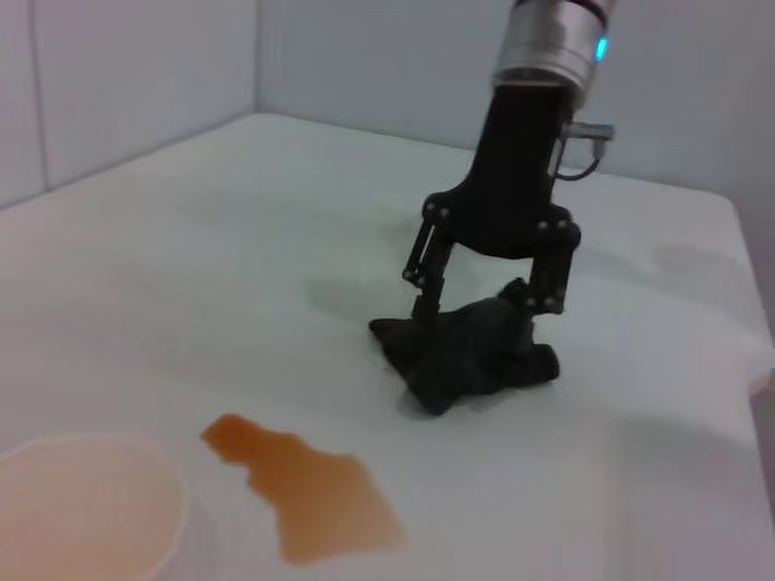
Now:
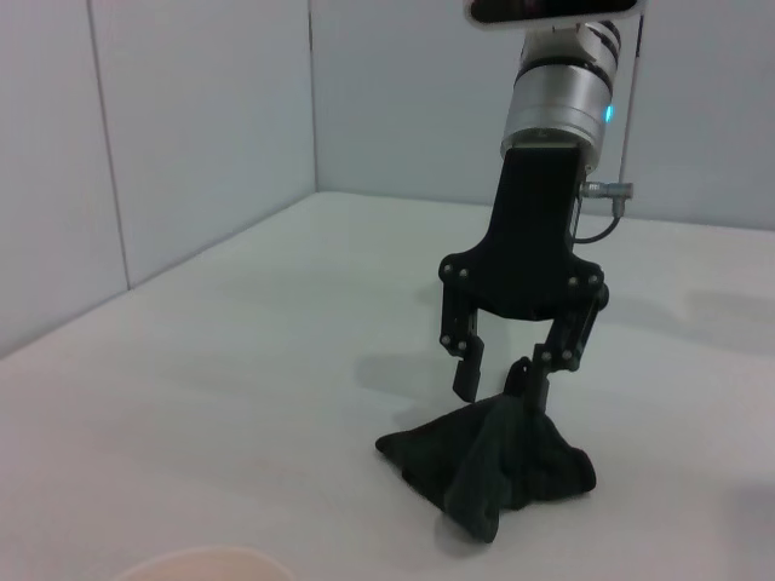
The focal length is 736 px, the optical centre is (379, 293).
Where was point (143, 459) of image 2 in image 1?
[46, 359]
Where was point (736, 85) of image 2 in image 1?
[681, 42]
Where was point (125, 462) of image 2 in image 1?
[27, 361]
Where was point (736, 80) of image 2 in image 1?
[682, 37]
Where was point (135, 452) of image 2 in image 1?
[38, 351]
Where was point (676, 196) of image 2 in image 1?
[612, 149]
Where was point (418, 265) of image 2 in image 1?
[352, 194]
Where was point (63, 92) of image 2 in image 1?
out of view
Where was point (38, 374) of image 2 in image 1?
out of view
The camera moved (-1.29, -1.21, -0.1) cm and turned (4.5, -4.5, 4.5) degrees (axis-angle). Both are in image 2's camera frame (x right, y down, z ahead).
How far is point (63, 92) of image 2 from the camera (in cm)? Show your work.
In image 1: out of view, so can't triangulate
Estimated depth ≈ 57.6 cm
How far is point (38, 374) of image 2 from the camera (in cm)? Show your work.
In image 1: out of view, so can't triangulate
Estimated depth ≈ 52.5 cm
